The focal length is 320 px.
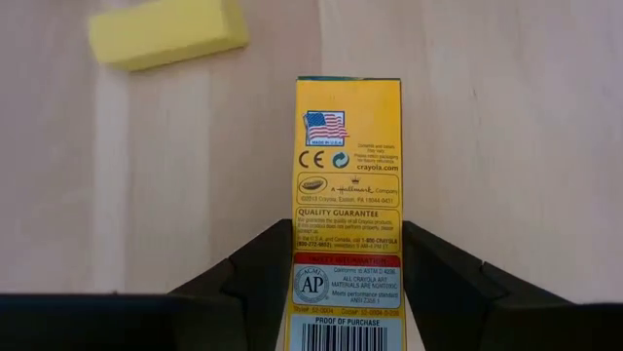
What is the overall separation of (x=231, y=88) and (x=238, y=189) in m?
0.04

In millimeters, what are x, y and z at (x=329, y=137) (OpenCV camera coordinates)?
(5, -13, 101)

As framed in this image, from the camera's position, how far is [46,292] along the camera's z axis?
0.390 feet

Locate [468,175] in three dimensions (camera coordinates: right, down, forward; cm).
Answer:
(6.6, -0.1, 13.5)

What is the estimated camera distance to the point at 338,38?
140mm

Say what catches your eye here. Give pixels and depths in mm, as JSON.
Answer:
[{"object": "yellow pack", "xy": [348, 205], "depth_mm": 97}]

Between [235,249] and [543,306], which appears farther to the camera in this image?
[235,249]

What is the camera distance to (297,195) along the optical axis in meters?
0.10

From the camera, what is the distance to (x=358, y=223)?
9.6 centimetres

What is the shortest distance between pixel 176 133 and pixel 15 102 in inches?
2.61

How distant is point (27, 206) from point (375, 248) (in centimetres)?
13.4

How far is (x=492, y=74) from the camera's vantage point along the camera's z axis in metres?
0.14

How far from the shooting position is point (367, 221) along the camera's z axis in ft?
0.32

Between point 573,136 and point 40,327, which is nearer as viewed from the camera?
point 40,327

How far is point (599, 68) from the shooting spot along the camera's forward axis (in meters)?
0.15

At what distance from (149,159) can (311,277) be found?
83 millimetres

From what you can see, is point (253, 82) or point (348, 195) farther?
point (253, 82)

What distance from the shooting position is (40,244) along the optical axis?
0.397 feet
